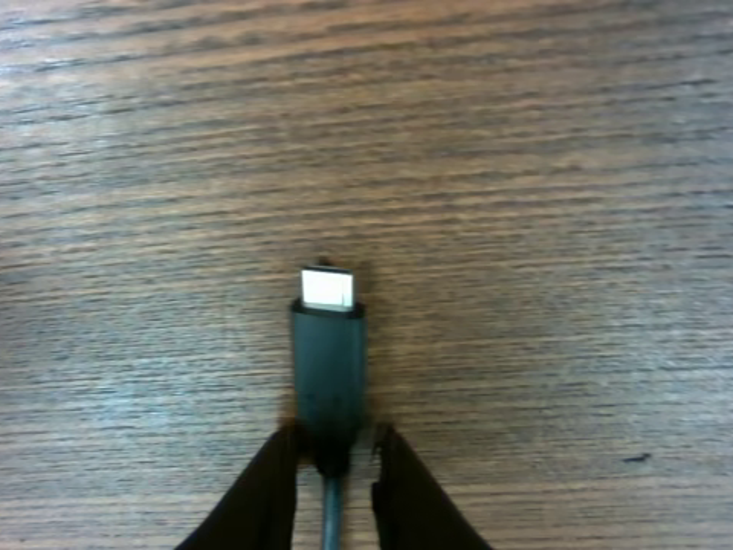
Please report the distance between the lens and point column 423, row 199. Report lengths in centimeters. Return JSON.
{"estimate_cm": 7.6}
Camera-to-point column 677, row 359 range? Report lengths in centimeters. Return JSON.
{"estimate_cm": 8.7}
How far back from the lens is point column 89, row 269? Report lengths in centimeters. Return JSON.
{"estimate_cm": 8.1}
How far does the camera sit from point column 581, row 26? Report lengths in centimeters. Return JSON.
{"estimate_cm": 6.7}
